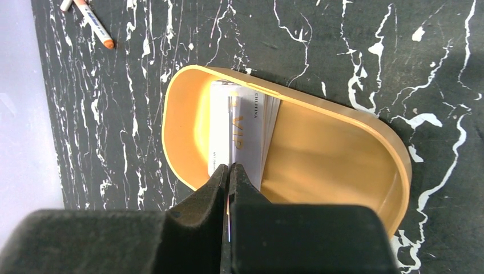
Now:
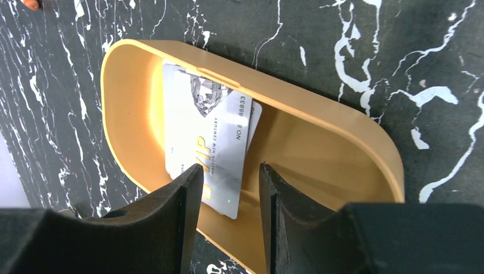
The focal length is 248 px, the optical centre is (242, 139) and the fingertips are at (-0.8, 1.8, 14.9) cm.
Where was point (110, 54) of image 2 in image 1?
[177, 76]
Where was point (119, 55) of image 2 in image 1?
[184, 77]
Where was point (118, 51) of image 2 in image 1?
[184, 74]
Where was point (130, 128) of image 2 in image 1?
[180, 141]
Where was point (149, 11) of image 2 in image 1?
[204, 52]
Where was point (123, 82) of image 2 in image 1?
[182, 99]
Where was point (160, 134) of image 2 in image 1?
[203, 143]
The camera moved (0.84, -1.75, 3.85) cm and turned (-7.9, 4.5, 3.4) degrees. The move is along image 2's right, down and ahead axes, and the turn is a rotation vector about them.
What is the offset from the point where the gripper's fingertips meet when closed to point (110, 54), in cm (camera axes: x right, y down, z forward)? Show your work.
Same point in image 1: (177, 76)
Lens distortion: small
With the camera's turn undone = (177, 76) rotated by (7.9, -4.5, -3.4) degrees = (147, 41)
Parallax in x = 147 - 110 = 37 px
Pixels from centre = 147 - 242 = -95 px
Depth = (focal length * move right - pixels from centre * move ahead) / parallax = (248 * 0.84 - (-95) * 3.85) / 37 = (208.32 - (-365.75)) / 37 = 574.07 / 37 = 15.5 cm
Right of the camera = (x - centre x) * depth / focal length = (110 - 242) * 15.5 / 248 = -8.2 cm
Down from the camera = (y - centre y) * depth / focal length = (54 - 139) * 15.5 / 248 = -5.3 cm
Offset = (right, down, depth) - fingertips = (-8.2, -5.3, 15.5) - (-0.8, 1.8, 14.9) = (-7.4, -7.1, 0.6) cm
Would closing now pinch that exact spot? no
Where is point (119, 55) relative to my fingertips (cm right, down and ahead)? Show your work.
Same point in image 1: (184, 77)
Lens distortion: small
With the camera's turn undone = (184, 77) rotated by (7.9, -4.5, -3.4) degrees = (155, 42)
Parallax in x = 155 - 119 = 36 px
Pixels from centre = 155 - 242 = -87 px
Depth = (focal length * move right - pixels from centre * move ahead) / parallax = (248 * 0.84 - (-87) * 3.85) / 36 = (208.32 - (-334.95)) / 36 = 543.27 / 36 = 15.1 cm
Right of the camera = (x - centre x) * depth / focal length = (119 - 242) * 15.1 / 248 = -7.5 cm
Down from the camera = (y - centre y) * depth / focal length = (55 - 139) * 15.1 / 248 = -5.1 cm
Offset = (right, down, depth) - fingertips = (-7.5, -5.1, 15.1) - (-0.8, 1.8, 14.9) = (-6.7, -6.9, 0.2) cm
Would closing now pinch that exact spot? no
